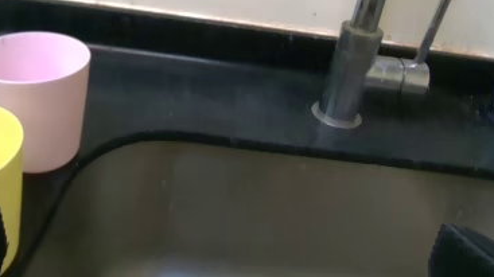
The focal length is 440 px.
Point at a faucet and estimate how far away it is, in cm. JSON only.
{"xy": [361, 70], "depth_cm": 35.3}
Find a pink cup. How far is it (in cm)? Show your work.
Pixel: (26, 65)
Edge pixels: (28, 32), (28, 171)
Size in pixels = 171 - 32 = 139 px
Physical size ≈ 9.3 cm
Distance = focal length * physical size / size in pixels = 440 * 9.3 / 139 = 29.4 cm
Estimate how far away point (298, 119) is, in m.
0.375
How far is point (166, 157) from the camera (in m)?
0.325
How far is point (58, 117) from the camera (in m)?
0.273
